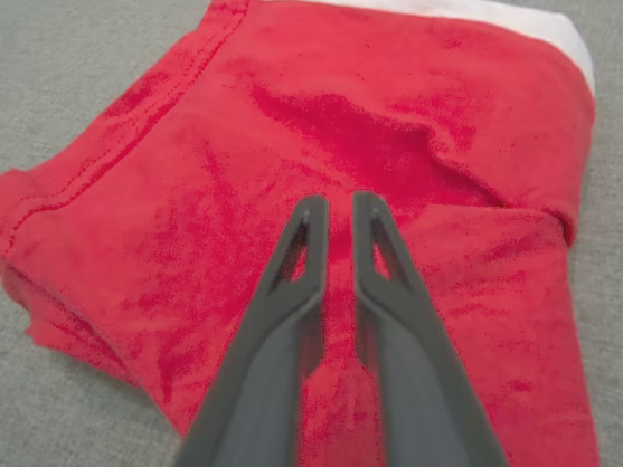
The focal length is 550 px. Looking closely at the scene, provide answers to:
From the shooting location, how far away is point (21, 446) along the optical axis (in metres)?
0.17

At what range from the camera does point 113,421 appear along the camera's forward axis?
165 millimetres

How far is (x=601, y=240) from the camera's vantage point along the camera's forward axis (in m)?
0.17

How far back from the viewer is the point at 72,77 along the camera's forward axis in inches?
11.29

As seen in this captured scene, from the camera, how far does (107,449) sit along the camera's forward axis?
0.16 metres

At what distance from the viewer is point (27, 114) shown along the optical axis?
272mm

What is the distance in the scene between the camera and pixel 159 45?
0.29m

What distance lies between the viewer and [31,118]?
268mm

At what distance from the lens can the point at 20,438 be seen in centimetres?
17.2
